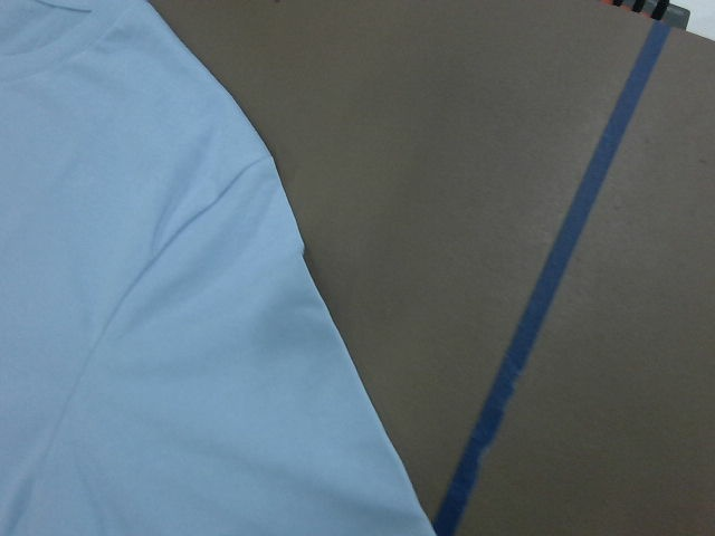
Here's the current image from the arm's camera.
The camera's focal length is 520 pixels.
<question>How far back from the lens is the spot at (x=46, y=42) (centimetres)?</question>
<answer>roughly 32.3 centimetres</answer>
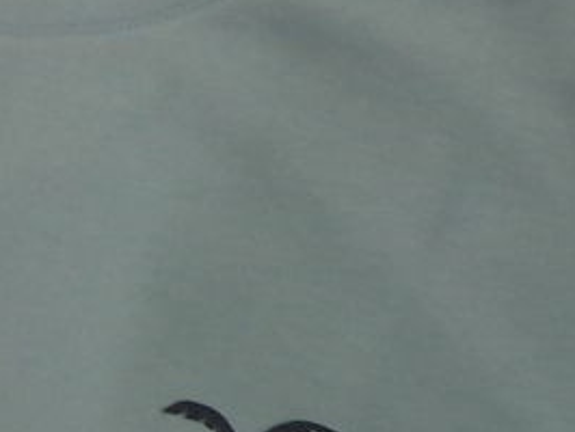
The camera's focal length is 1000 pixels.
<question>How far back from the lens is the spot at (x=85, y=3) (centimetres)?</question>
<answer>roughly 25.8 centimetres</answer>
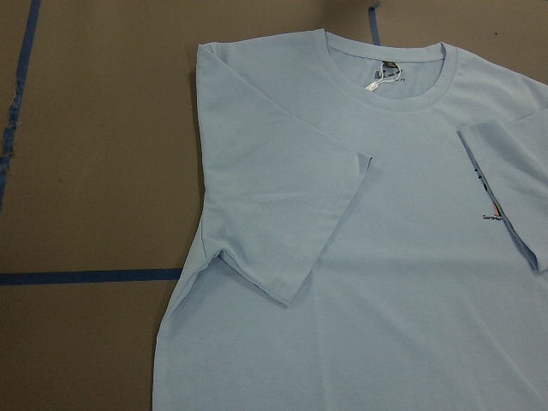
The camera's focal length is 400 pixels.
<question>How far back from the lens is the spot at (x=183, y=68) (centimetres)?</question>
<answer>roughly 44.0 centimetres</answer>
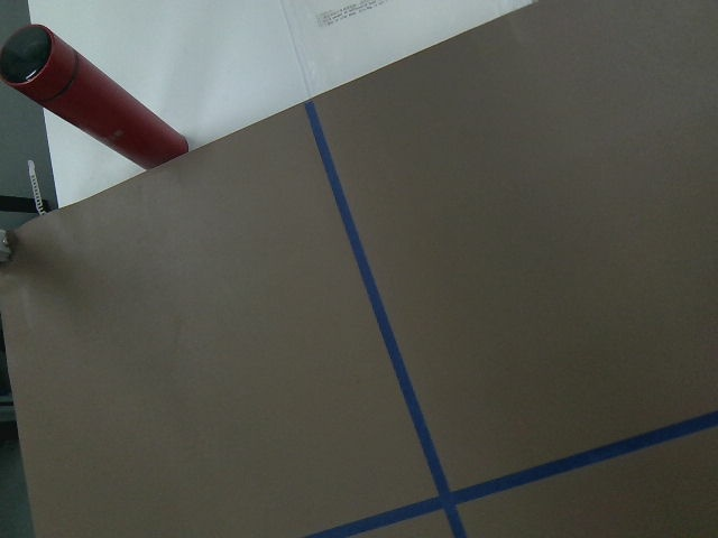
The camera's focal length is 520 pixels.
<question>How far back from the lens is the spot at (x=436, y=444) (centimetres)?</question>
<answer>roughly 43.1 centimetres</answer>
